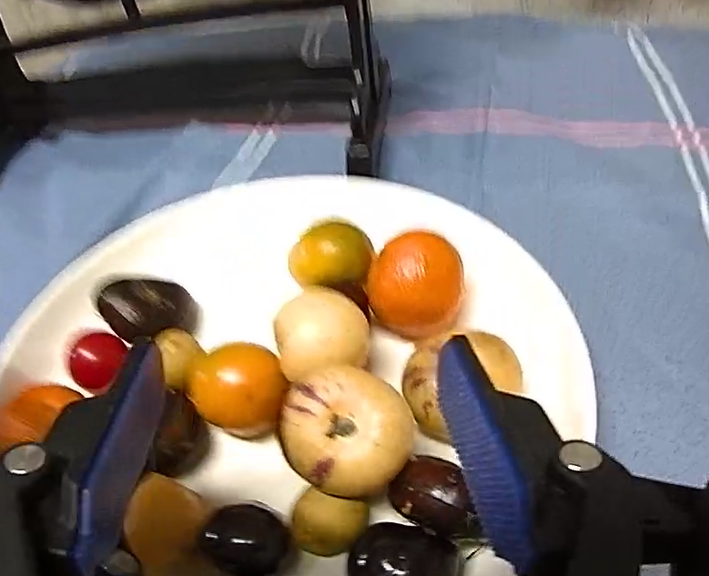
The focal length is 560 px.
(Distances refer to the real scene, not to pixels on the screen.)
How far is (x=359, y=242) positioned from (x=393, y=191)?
46mm

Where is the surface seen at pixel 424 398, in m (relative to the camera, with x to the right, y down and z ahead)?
(0.025, 0.040, 0.198)

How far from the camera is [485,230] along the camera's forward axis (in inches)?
10.13

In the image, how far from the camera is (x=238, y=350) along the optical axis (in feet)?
0.704

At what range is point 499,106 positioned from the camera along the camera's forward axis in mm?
373

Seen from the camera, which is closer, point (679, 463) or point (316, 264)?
point (679, 463)

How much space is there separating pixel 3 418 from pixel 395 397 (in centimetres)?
15.5

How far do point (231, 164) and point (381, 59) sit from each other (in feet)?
0.518

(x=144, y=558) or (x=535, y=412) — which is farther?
(x=144, y=558)

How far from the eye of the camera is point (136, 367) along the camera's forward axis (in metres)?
0.106

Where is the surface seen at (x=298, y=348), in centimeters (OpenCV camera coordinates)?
(-2.0, 2.2, 20.4)

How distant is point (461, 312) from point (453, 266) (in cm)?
3.0

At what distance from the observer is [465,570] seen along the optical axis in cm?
16.6

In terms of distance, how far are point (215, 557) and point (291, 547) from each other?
0.026m

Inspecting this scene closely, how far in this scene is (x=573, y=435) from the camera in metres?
0.182

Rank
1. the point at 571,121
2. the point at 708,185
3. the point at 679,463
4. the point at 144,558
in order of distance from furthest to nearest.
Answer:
the point at 571,121 → the point at 708,185 → the point at 679,463 → the point at 144,558

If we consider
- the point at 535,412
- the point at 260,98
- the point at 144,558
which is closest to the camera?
the point at 535,412

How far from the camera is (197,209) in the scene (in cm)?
29.6

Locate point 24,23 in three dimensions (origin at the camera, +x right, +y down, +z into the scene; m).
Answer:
(-0.824, -0.641, 1.101)

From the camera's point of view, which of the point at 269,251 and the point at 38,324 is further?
the point at 269,251

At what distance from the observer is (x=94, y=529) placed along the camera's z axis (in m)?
0.070

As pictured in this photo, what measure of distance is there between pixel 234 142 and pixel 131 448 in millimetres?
342

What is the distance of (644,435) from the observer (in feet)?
0.656
